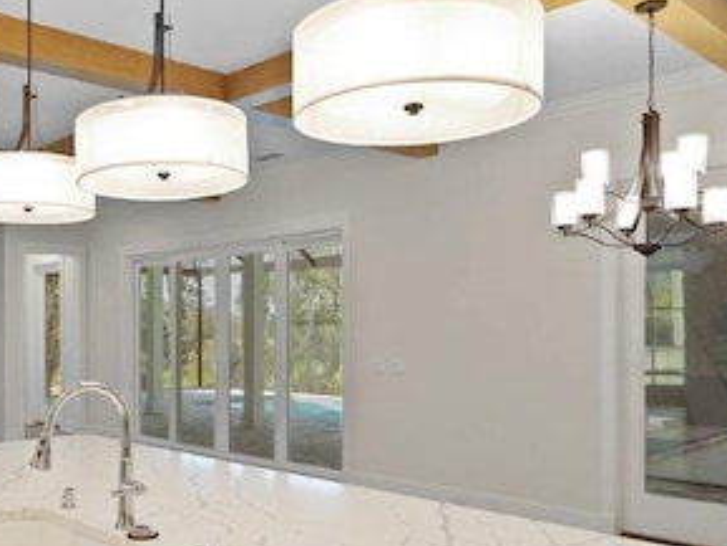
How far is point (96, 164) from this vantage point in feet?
5.53

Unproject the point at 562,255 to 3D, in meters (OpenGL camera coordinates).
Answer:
(1.20, 0.09, -5.20)

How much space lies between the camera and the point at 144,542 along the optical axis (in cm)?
163

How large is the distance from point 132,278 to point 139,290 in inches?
6.2

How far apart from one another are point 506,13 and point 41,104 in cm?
417

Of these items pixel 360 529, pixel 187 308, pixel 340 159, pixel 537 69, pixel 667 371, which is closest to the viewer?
pixel 537 69

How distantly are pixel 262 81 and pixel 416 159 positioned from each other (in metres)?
1.94

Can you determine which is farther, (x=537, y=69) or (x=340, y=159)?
(x=340, y=159)

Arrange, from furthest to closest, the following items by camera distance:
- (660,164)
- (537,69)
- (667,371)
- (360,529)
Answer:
(667,371), (660,164), (360,529), (537,69)

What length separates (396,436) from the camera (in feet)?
19.2

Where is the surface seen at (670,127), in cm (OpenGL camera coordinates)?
(172, 83, -501)

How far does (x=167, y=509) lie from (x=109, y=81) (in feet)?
8.56

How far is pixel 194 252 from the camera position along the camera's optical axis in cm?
732

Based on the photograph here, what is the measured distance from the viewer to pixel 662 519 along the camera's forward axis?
15.8 feet

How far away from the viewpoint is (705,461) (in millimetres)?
4805

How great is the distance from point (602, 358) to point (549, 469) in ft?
2.58

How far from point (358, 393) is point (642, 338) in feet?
6.84

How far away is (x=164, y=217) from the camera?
7.53 meters

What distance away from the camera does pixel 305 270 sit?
6627 millimetres

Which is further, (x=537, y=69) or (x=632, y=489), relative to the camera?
(x=632, y=489)

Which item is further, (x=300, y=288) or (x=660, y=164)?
(x=300, y=288)

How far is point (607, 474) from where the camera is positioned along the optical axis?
4.94 meters

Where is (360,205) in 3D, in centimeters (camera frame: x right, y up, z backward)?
(-6, 52, -619)
